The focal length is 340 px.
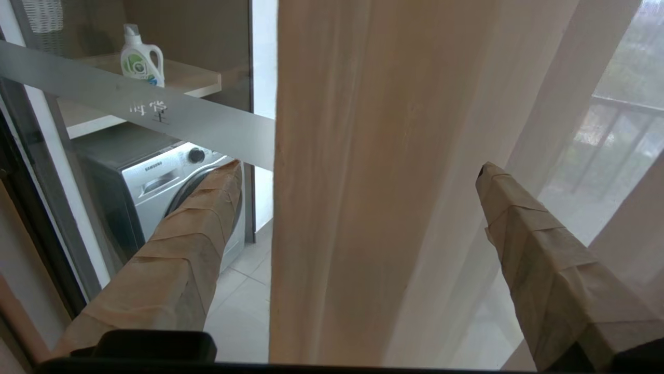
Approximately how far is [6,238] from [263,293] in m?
1.071

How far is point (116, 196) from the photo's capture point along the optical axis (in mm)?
1129

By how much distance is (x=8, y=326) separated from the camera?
111.0 centimetres

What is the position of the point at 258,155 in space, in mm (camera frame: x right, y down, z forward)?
(-100, -49, 433)

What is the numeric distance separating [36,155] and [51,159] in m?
0.060

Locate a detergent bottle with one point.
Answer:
[137, 56]

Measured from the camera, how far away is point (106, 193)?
1.122 metres

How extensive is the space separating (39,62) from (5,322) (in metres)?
1.016

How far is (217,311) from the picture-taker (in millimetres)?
1605

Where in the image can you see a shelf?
[182,78]

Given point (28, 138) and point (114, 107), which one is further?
point (28, 138)

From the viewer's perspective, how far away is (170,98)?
46.5 cm

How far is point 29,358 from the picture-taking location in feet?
3.905

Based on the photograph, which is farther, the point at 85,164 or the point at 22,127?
the point at 85,164

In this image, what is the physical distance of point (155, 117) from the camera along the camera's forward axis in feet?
1.602

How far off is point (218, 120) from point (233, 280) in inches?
58.79

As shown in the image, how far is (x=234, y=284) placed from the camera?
5.730ft

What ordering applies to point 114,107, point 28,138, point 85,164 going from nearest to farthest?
point 114,107 < point 28,138 < point 85,164

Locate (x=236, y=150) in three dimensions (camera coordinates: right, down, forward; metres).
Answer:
(-0.132, -0.057, 0.446)
